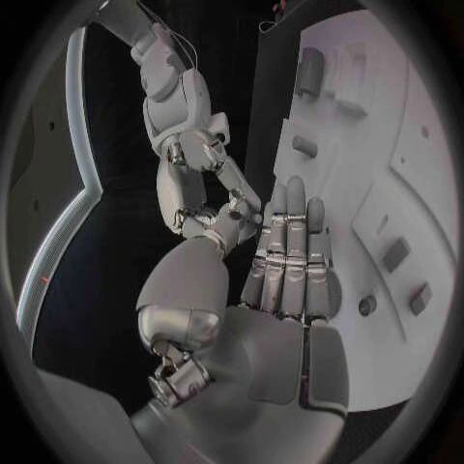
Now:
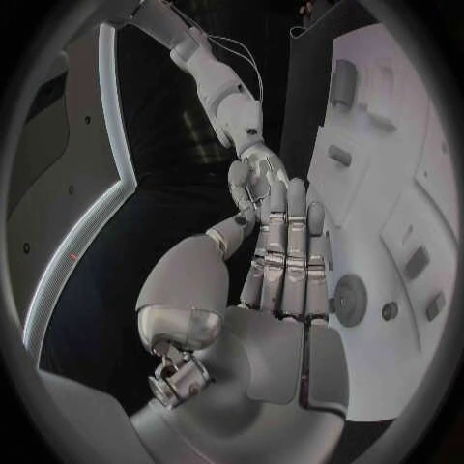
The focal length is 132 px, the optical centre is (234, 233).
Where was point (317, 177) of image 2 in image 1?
[282, 171]
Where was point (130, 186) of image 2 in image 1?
[96, 193]
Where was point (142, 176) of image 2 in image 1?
[108, 182]
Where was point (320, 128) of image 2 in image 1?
[285, 120]
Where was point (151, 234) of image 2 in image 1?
[119, 244]
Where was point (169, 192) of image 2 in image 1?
[136, 197]
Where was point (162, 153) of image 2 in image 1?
[127, 156]
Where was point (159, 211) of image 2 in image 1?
[126, 218]
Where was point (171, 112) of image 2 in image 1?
[136, 112]
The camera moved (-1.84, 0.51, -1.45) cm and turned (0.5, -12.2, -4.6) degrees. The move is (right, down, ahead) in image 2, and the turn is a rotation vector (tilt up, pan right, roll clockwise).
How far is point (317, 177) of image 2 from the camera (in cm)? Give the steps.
Match in image 1: (282, 171)
Lens distortion: too large to triangulate
Depth ≈ 24.3 cm
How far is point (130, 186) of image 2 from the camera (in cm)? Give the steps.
Match in image 1: (96, 193)
Lens distortion: too large to triangulate
Depth ≈ 151.3 cm
